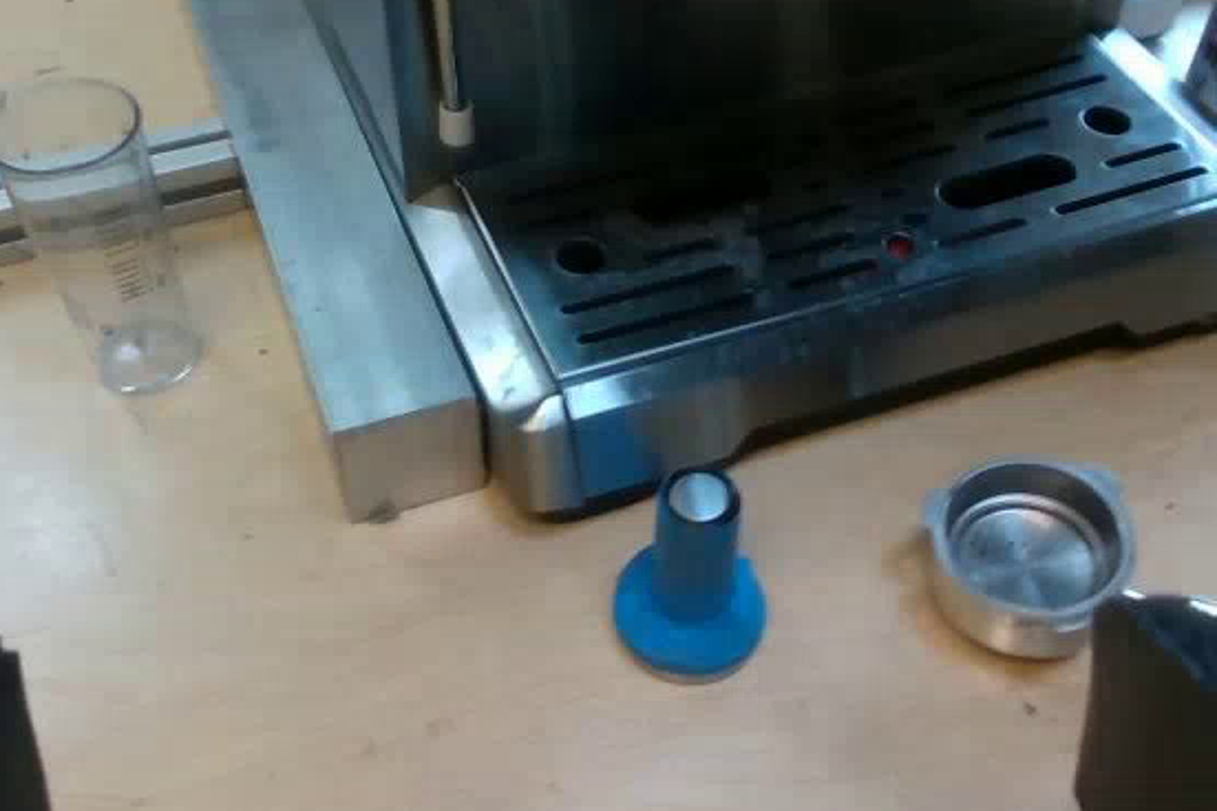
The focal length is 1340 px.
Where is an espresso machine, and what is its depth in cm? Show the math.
Pixel: (758, 144)
Opposite edges: (376, 198), (1119, 29)
Apparent size = sqrt((1119 - 376)^2 + (198 - 29)^2) = 762 px
Real size: about 32.5 cm
Distance from the camera = focal length * real size / apparent size = 1340 * 32.5 / 762 = 57.2 cm
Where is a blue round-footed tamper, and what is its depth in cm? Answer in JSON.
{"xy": [690, 602], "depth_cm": 42.2}
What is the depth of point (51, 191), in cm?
44.3
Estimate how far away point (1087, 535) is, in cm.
43.6
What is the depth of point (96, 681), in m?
0.442
